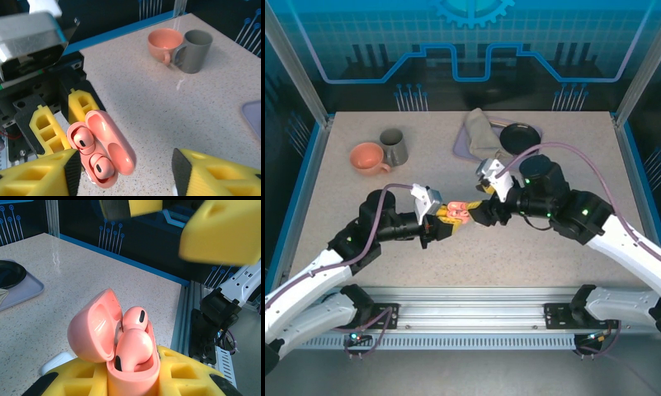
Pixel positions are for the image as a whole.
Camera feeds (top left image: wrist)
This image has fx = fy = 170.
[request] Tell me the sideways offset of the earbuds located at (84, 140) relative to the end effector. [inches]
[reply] 1.3 in left or so.
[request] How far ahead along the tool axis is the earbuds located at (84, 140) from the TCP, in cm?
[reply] It's 3.4 cm.
